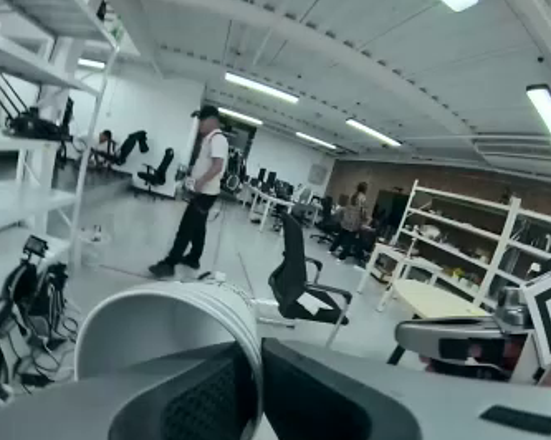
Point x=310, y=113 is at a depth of 5150 mm.
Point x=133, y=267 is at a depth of 2192 mm.
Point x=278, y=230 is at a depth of 5777 mm.
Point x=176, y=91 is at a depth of 4906 mm.
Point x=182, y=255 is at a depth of 2559 mm.
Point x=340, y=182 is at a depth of 5826 mm.
